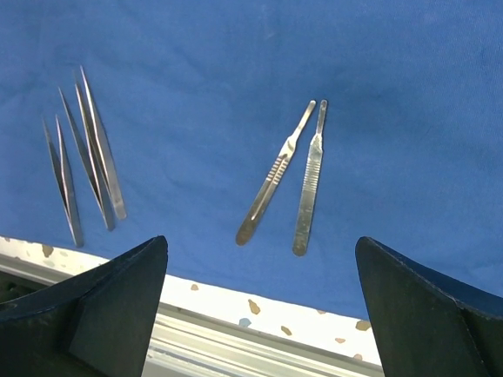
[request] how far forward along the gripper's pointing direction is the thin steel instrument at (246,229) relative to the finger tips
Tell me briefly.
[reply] Around 3.2 inches forward.
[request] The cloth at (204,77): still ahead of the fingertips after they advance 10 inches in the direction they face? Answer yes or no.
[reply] No
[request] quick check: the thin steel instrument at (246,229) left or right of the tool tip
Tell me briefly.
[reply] Easy: left.
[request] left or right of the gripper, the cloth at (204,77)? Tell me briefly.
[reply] Left!
